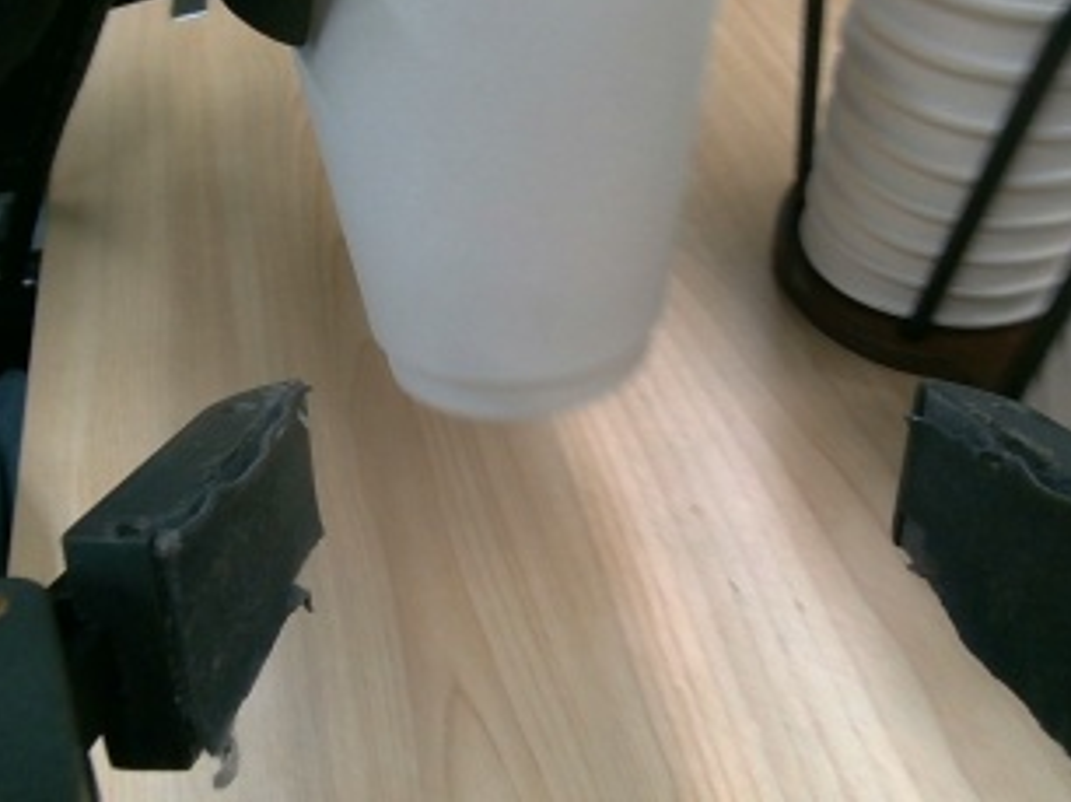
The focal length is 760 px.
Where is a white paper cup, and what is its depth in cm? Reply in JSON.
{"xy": [502, 75], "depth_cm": 10.8}
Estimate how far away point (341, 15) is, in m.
0.109
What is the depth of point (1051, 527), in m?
0.071
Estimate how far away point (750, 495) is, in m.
0.225
